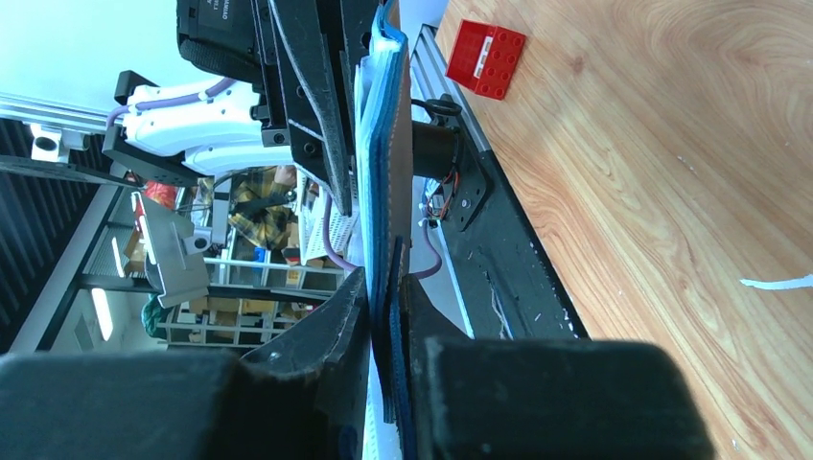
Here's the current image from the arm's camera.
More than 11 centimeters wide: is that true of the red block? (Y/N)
N
